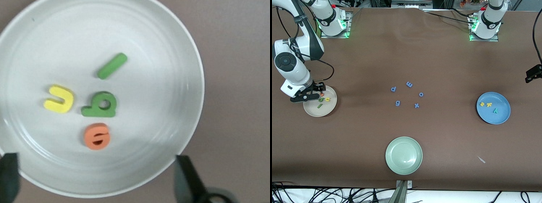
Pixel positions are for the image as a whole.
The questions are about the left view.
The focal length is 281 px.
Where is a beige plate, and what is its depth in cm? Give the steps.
Location: (21, 37)
Opposite edges: (18, 15), (169, 166)
Apparent size = √((169 - 18)² + (166 - 15)²) = 214 px
True size ≈ 20.0 cm
Distance = focal length × true size / apparent size = 281 × 20.0 / 214 = 26.3 cm
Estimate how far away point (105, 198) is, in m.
0.297
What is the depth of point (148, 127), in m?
0.284
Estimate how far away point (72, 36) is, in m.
0.255
